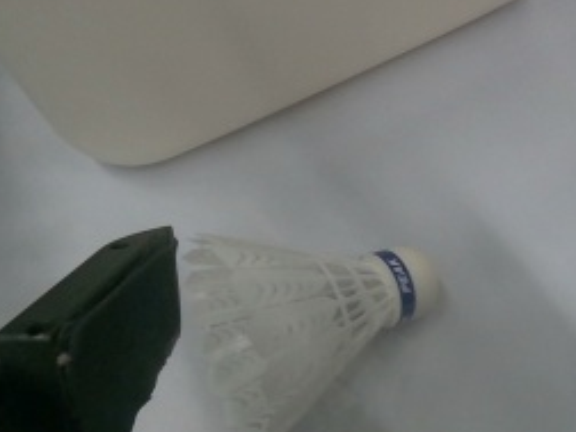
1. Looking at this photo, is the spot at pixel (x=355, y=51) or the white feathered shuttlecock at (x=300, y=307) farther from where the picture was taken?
the spot at pixel (x=355, y=51)
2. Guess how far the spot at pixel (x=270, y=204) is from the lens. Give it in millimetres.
199 millimetres
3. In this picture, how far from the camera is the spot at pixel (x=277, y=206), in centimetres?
19.8 centimetres
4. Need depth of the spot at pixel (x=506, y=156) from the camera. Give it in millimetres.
208 millimetres
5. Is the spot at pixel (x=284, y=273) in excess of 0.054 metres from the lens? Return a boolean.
true
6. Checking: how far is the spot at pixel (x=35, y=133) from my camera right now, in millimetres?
215 millimetres
